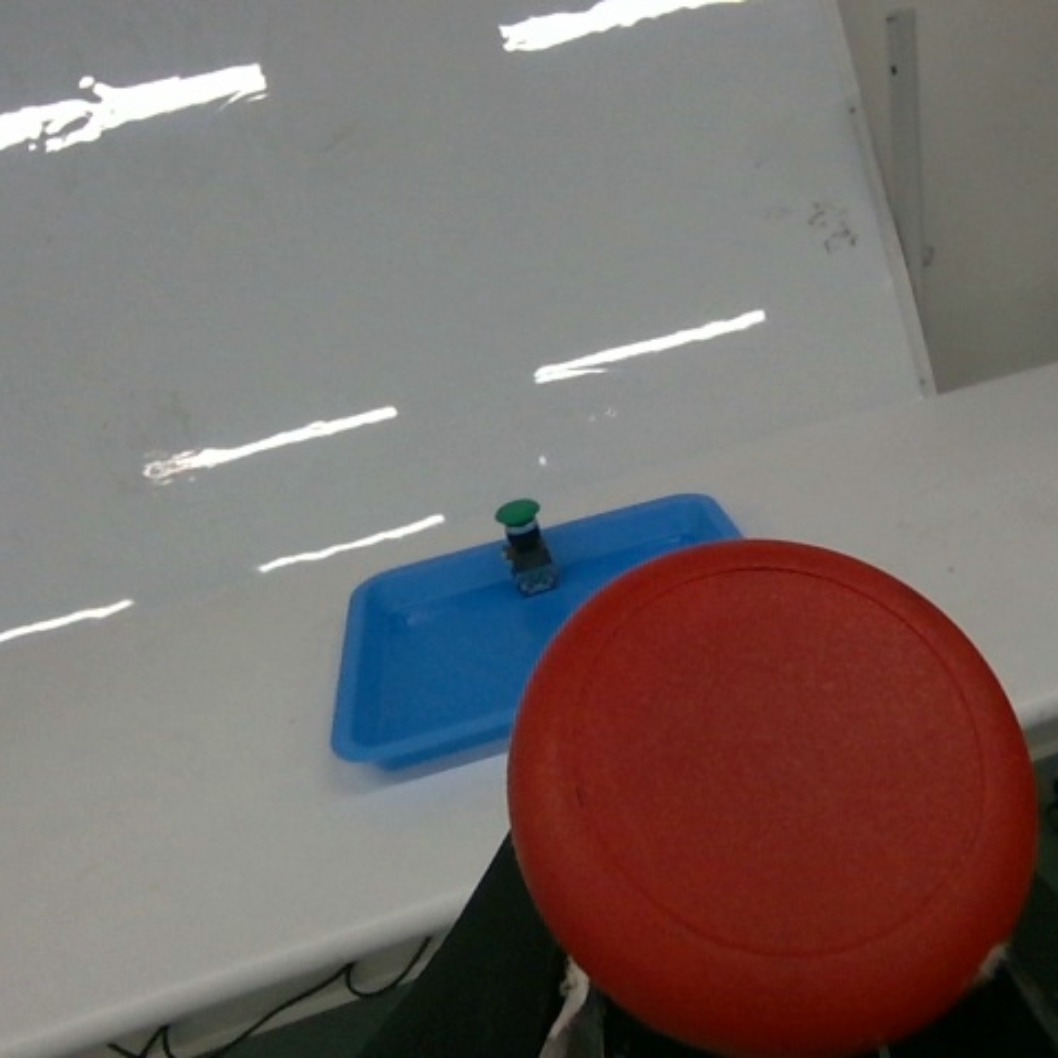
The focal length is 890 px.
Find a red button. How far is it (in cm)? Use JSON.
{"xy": [774, 803], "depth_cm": 6.2}
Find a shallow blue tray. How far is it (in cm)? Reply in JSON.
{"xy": [437, 622], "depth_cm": 73.6}
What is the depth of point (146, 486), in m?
0.877
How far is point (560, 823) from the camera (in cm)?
6.4
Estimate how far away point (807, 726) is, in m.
0.064
